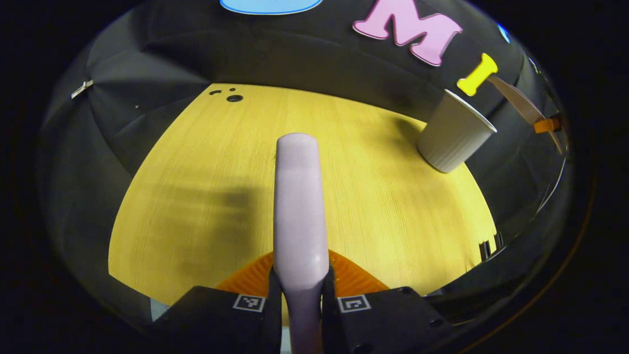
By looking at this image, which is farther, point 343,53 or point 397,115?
point 397,115

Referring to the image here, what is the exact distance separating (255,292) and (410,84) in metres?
0.745

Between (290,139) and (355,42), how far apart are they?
0.503 m

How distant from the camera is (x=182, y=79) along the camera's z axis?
43.1 centimetres

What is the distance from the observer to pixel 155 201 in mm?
234

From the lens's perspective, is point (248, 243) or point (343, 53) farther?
point (343, 53)

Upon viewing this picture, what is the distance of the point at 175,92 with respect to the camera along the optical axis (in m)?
0.458

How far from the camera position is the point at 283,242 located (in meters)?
0.105

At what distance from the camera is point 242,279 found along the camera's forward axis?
0.086 meters

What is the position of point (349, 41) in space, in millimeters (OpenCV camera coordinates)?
(116, -450, 375)

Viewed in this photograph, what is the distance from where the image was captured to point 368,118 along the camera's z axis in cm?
57.2

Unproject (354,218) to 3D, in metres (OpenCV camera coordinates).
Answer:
(0.075, 0.088, 0.321)

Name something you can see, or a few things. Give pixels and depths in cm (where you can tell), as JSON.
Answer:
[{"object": "pale broom handle", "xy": [300, 207], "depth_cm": 11.5}, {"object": "ribbed paper cup", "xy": [453, 132]}, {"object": "yellow wooden desktop", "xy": [211, 190], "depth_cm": 28.4}]

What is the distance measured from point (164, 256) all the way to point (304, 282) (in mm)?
262

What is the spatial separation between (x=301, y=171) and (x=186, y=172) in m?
0.296

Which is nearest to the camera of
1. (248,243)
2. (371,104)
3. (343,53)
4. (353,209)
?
(248,243)

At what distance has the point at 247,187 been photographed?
308 millimetres

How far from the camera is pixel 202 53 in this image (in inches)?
14.57
